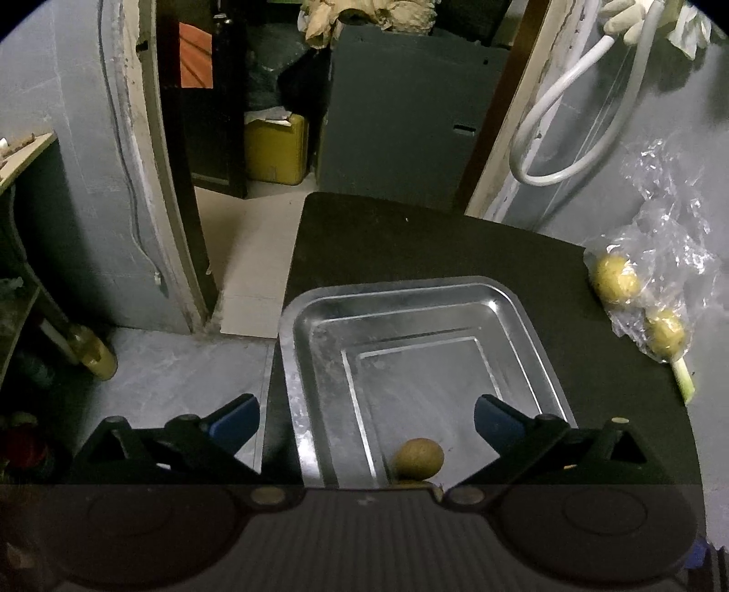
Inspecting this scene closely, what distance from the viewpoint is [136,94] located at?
0.405 m

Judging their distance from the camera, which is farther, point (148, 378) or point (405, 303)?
point (148, 378)

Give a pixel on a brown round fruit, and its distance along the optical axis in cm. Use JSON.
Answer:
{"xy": [418, 456], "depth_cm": 19.0}

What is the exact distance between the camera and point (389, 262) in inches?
11.99

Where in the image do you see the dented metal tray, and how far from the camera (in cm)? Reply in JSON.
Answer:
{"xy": [410, 292], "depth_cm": 27.0}

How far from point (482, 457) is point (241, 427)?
17.1 centimetres

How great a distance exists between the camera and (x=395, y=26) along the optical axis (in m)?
0.814

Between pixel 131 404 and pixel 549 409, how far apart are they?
107.2cm

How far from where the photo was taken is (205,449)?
0.078 meters

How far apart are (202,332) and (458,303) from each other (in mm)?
970

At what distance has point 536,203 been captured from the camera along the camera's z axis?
2.052 ft

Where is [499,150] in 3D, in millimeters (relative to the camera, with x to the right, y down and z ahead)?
(256, -328, 576)

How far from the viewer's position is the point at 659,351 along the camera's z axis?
0.293m

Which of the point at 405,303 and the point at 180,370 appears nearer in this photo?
the point at 405,303

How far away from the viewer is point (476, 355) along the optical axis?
262 millimetres

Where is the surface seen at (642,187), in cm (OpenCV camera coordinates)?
(30.8, -14.5, 26.8)

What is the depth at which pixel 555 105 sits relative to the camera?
1.470 ft

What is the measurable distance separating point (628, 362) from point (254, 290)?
111.6 cm
